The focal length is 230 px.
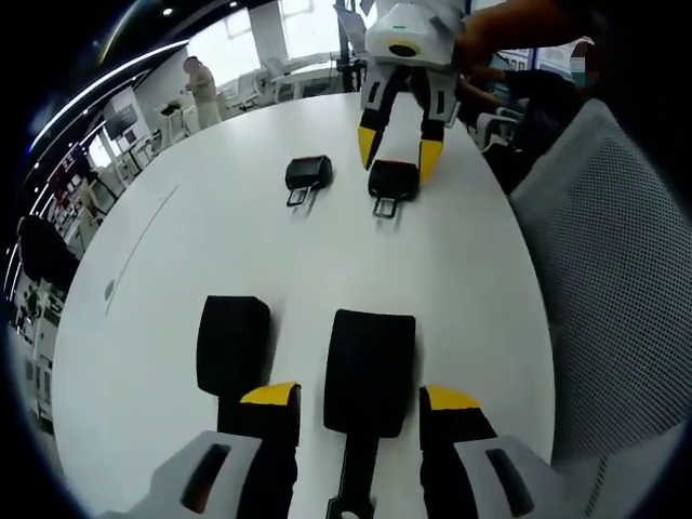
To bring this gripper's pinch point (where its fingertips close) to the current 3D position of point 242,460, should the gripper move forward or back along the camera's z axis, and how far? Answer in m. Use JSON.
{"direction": "back", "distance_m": 0.070}

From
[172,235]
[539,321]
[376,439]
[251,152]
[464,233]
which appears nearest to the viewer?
[376,439]

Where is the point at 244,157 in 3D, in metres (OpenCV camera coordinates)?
(-0.208, -0.221, 0.342)

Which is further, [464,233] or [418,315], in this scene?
[464,233]

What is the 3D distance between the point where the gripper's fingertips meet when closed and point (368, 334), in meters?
0.030

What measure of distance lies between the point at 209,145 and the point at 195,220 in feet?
1.210

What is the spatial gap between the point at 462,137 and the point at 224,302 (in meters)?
0.420

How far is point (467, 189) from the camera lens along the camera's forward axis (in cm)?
23.9

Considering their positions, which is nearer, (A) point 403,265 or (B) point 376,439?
(B) point 376,439

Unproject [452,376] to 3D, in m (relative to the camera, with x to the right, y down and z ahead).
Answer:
(0.065, 0.068, 0.140)

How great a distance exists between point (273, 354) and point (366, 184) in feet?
0.674

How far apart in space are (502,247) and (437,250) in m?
0.070

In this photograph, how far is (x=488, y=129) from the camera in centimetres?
71.8

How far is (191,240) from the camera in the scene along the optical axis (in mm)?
239

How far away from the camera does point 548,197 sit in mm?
179

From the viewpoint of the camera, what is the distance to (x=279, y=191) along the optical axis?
26.3 cm

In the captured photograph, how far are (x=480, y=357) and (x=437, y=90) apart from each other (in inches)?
9.63

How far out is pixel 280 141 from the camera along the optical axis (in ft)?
1.176

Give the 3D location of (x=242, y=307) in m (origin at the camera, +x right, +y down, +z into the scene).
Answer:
(-0.082, 0.021, 0.147)

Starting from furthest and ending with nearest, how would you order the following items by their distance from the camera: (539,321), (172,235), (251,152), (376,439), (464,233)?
(251,152) > (172,235) > (464,233) > (539,321) > (376,439)

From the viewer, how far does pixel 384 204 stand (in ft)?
0.758

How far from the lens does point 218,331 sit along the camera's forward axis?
0.140 meters

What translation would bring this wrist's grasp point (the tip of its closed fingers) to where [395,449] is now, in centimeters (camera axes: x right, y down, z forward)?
(2.0, 5.3, 0.3)

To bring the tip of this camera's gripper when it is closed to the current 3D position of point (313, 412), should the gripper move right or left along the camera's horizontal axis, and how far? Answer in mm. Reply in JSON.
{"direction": "left", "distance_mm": 34}

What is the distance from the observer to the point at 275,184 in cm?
27.5

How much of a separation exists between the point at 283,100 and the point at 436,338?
2311 millimetres

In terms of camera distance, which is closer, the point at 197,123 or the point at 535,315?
the point at 535,315
